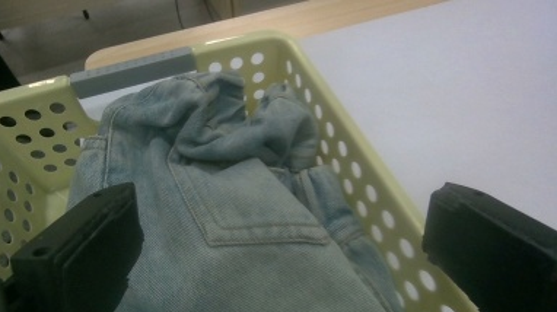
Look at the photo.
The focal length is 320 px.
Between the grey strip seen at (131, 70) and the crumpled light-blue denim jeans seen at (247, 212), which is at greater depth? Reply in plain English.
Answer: Between the grey strip seen at (131, 70) and the crumpled light-blue denim jeans seen at (247, 212), the greater distance from the camera belongs to the grey strip.
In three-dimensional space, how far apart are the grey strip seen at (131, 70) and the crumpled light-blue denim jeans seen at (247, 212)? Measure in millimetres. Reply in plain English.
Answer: Measured in 3D, the distance from the grey strip seen at (131, 70) to the crumpled light-blue denim jeans seen at (247, 212) is 124 millimetres.
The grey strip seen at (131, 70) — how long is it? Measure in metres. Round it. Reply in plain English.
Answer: The longest measurement of the grey strip seen at (131, 70) is around 0.08 metres.
